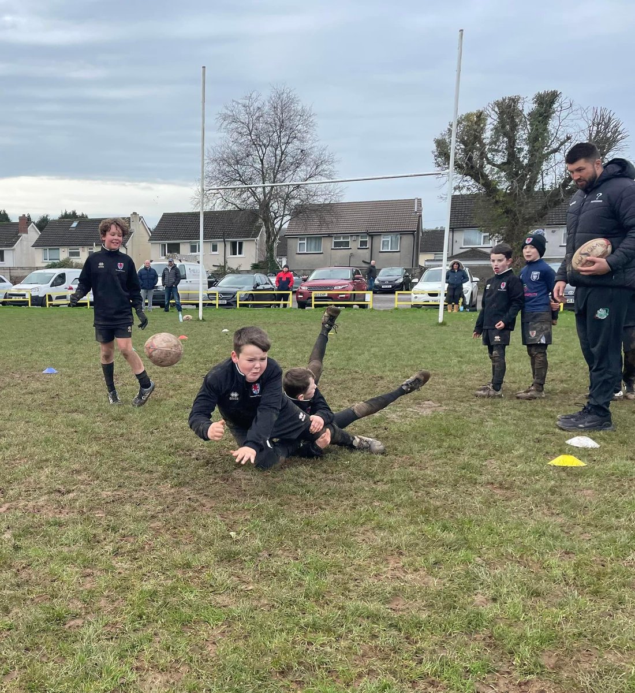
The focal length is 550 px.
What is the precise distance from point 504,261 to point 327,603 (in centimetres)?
536

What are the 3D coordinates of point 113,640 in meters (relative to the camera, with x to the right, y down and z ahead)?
(-0.85, 1.22, 2.29)

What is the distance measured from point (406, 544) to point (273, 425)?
136cm

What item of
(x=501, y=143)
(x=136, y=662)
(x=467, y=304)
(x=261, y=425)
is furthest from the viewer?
(x=501, y=143)

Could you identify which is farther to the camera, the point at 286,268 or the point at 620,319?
the point at 286,268

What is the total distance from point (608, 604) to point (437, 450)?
2312mm

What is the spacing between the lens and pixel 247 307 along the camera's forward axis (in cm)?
2375

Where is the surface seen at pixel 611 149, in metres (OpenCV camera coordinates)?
(16.85, -11.30, 31.55)

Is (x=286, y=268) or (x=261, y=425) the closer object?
(x=261, y=425)

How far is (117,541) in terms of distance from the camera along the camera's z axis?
3.15 m

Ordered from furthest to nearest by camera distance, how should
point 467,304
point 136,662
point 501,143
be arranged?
point 501,143, point 467,304, point 136,662

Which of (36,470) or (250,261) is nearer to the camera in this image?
(36,470)

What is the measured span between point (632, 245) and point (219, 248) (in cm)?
5236

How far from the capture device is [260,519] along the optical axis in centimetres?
343

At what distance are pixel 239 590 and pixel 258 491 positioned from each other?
1275mm

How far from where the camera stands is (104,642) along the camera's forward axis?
227cm

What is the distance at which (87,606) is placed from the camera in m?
2.53

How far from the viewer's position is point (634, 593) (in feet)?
8.44

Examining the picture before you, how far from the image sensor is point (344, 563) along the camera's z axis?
288 centimetres

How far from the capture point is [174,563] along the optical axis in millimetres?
2891

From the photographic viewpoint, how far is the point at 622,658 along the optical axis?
2154mm

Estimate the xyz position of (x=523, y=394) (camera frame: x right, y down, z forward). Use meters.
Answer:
(2.53, 0.59, 6.74)

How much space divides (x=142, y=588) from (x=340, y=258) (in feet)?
164
